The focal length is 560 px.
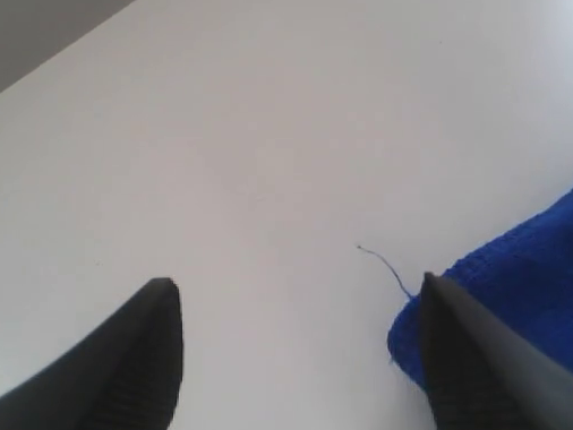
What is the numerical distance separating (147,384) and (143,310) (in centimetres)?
1.2

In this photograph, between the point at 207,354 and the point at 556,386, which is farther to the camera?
the point at 207,354

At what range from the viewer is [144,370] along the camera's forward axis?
0.097 metres

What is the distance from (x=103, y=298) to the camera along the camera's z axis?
0.268 m

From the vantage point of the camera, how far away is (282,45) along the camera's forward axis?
0.316m

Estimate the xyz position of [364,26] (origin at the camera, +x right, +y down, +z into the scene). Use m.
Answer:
(0.043, -0.104, 0.302)

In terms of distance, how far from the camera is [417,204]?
0.778ft

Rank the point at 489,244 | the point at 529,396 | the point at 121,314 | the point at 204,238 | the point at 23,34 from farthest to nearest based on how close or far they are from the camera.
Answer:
the point at 23,34, the point at 204,238, the point at 489,244, the point at 121,314, the point at 529,396

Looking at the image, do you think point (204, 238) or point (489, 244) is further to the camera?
point (204, 238)

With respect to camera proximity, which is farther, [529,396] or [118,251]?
[118,251]

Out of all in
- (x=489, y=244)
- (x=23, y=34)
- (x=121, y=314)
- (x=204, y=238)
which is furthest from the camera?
(x=23, y=34)

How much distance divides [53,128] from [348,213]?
0.674ft

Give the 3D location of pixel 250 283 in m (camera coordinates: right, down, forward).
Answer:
(-0.015, 0.030, 0.245)

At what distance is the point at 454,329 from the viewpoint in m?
0.098

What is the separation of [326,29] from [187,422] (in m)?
0.213

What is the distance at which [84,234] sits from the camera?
293 mm

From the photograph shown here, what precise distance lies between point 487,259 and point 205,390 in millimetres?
120

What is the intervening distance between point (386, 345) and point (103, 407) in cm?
14.9

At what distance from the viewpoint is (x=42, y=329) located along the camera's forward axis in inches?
10.66

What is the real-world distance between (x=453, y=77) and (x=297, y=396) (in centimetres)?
16.1

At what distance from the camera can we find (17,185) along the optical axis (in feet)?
1.085

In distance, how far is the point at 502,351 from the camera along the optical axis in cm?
8.7

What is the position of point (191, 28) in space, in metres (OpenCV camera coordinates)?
(-0.061, -0.120, 0.353)
